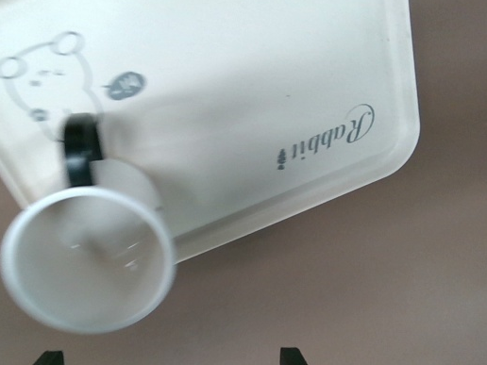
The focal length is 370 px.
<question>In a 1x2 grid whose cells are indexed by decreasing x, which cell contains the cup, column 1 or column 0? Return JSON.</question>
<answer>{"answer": "column 1"}</answer>
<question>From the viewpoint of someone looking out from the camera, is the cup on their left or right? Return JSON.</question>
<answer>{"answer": "left"}</answer>
